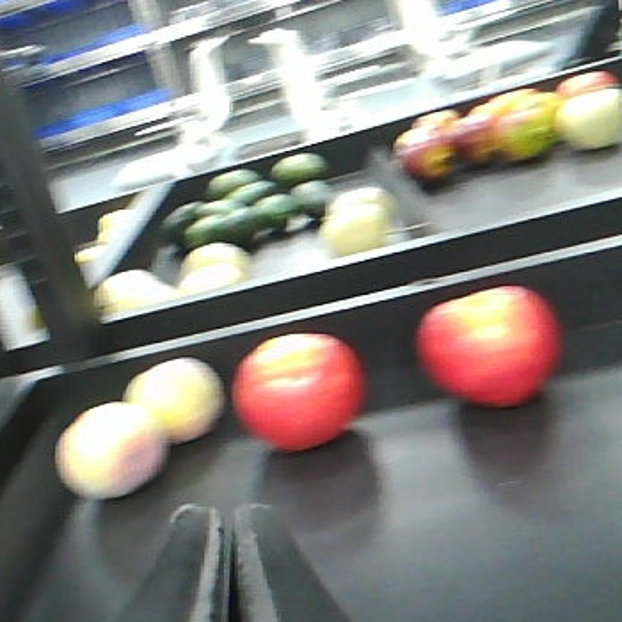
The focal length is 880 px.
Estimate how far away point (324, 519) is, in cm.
62.5
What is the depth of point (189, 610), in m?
0.09
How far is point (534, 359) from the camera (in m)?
0.66
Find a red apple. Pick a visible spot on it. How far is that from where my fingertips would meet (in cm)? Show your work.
Where the fingertips would meet: at (224, 576), depth ≈ 12.0 cm
Red apple: at (487, 345), depth ≈ 66.0 cm
Ahead = object depth - fingertip depth = 66.0 - 12.0 = 54.0 cm
Right of the fingertips ≈ 19.8 cm
Down from the fingertips ≈ -3.9 cm
Straight-line distance = √(ahead² + right² + down²) = √(54.0² + 19.8² + (-3.9)²) = 57.6 cm
